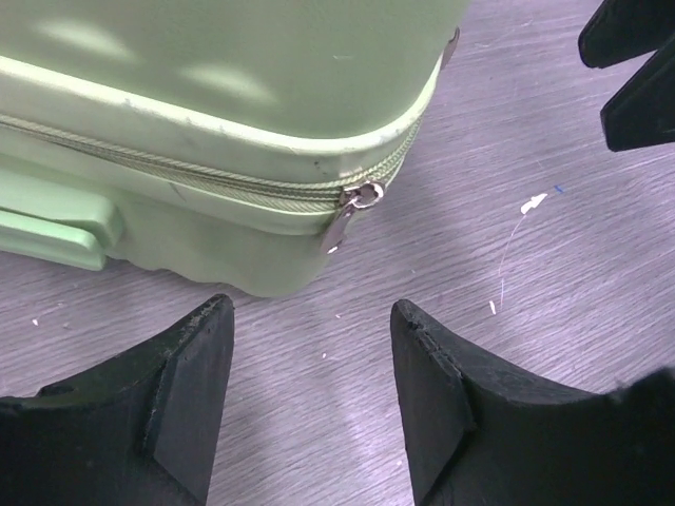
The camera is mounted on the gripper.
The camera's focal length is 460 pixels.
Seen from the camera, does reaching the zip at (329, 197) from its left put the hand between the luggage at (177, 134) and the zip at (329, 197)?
yes
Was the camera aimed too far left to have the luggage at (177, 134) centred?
no
